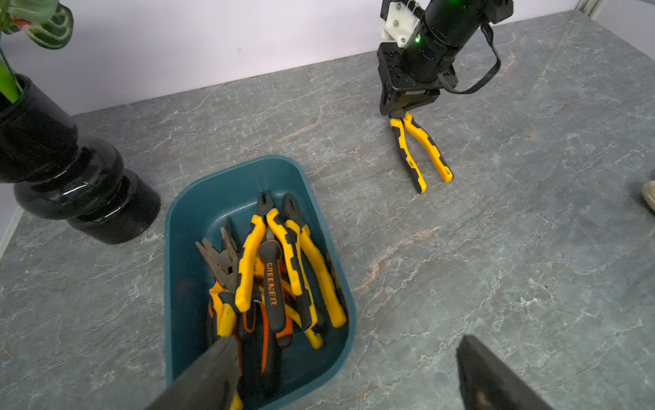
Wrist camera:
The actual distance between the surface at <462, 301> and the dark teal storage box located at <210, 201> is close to 13in.
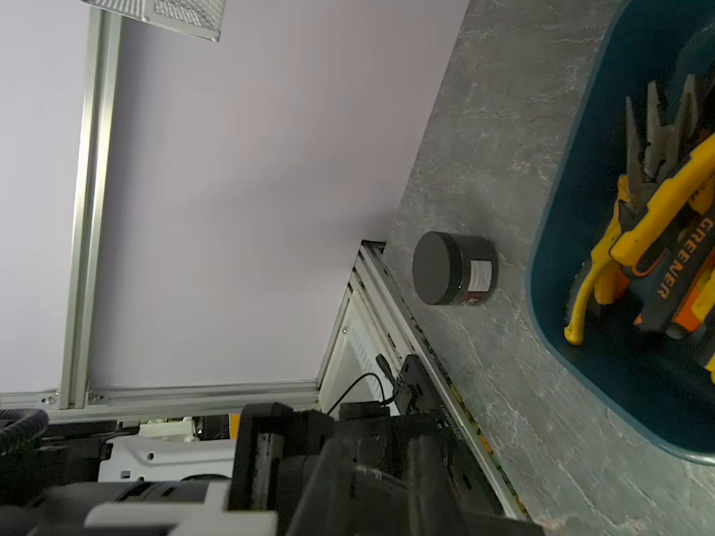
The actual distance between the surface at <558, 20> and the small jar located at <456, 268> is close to 9in.
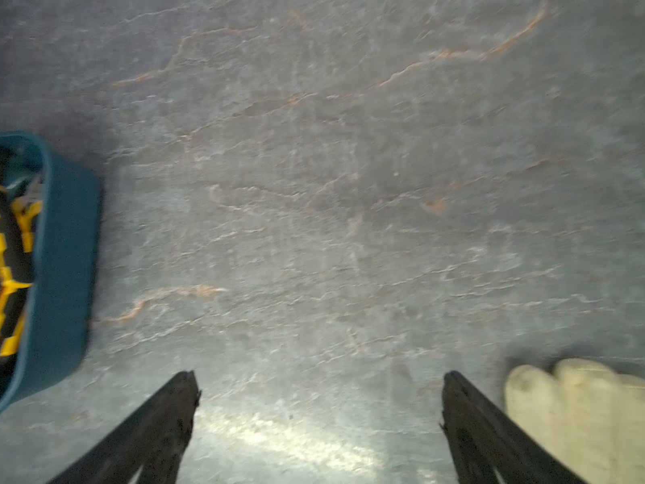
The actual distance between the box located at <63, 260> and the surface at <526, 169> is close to 17in.
